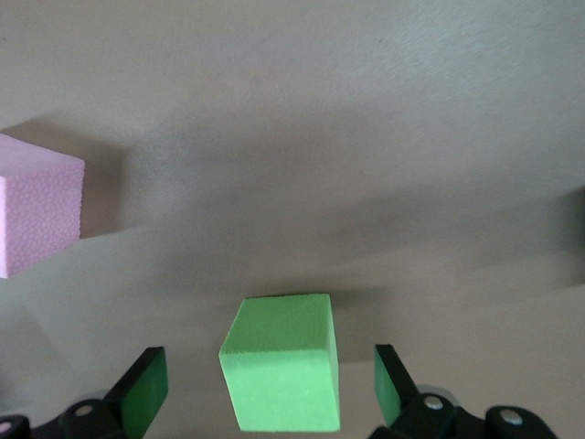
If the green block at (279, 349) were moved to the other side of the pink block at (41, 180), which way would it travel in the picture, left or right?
Left

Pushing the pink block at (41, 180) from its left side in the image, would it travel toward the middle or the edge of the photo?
The middle

